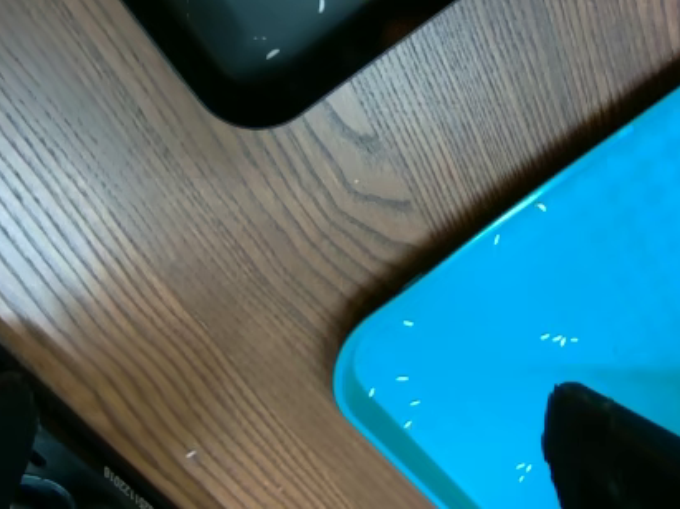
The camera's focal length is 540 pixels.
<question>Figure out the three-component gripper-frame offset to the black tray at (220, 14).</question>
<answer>Left by 2.7 cm, up by 5.0 cm, forward by 15.1 cm</answer>
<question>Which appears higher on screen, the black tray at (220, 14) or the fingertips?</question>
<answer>The black tray at (220, 14)</answer>
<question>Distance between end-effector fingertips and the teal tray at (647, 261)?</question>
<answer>27.4 cm</answer>
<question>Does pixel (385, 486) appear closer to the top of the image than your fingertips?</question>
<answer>No</answer>
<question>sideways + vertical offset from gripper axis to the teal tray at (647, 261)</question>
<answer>Right by 19.3 cm, down by 7.8 cm</answer>
